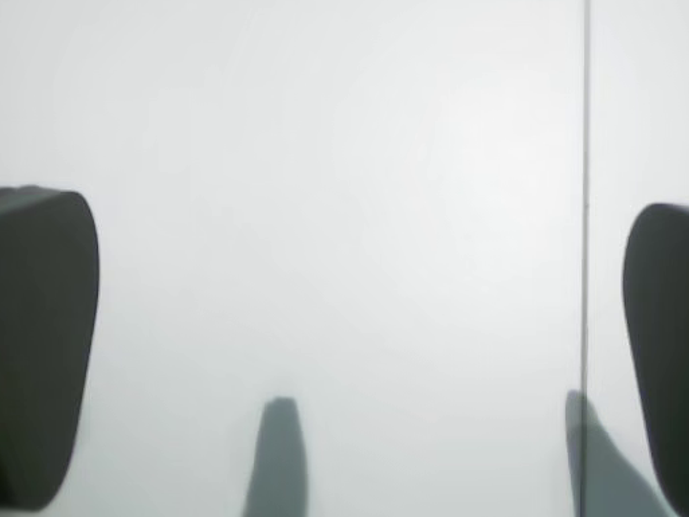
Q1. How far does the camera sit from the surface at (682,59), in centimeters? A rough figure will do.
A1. The camera is 24 centimeters from the surface at (682,59).

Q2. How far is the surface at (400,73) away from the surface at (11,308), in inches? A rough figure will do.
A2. Straight line: 8 inches.

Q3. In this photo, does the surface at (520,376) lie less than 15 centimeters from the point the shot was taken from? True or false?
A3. false

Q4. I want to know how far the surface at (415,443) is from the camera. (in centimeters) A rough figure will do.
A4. Estimated at 23 centimeters.

